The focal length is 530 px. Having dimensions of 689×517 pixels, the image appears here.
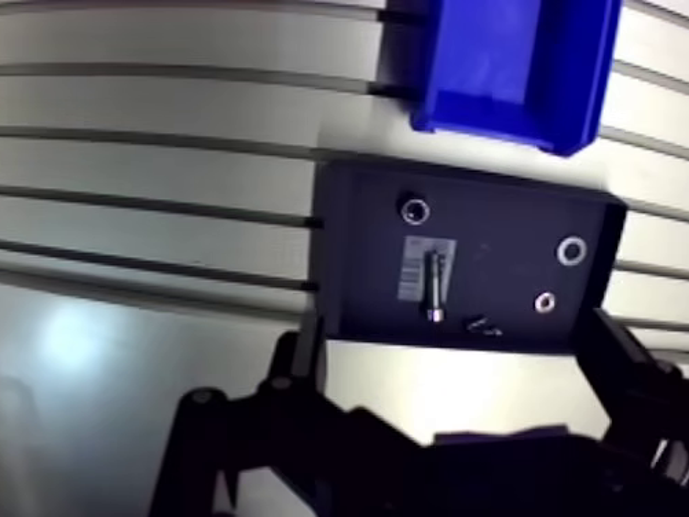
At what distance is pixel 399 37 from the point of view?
0.324 metres

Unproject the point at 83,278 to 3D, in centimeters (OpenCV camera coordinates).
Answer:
(-21.7, 1.6, 40.1)

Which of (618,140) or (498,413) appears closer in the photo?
(618,140)

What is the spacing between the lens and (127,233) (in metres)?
0.383

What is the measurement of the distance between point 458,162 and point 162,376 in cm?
29.2

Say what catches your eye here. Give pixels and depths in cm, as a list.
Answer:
- dark nut (414, 208): 35.8 cm
- small screw (482, 326): 39.4 cm
- blue bin (520, 63): 32.4 cm
- dark tray (359, 275): 38.2 cm

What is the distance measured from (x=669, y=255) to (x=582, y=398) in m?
0.145

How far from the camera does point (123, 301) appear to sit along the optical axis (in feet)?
1.295

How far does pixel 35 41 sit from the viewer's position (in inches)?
12.78

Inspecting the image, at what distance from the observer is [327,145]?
1.159ft

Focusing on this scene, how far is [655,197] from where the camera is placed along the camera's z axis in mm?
355

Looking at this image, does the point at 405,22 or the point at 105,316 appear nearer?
the point at 405,22

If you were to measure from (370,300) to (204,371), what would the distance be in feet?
0.494

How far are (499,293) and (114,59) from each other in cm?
33.1

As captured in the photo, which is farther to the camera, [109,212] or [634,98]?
[109,212]

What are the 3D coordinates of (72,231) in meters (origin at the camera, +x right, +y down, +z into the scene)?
(-0.218, -0.022, 0.383)

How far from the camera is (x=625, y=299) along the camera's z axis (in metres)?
0.391

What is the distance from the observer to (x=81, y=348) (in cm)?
41.4
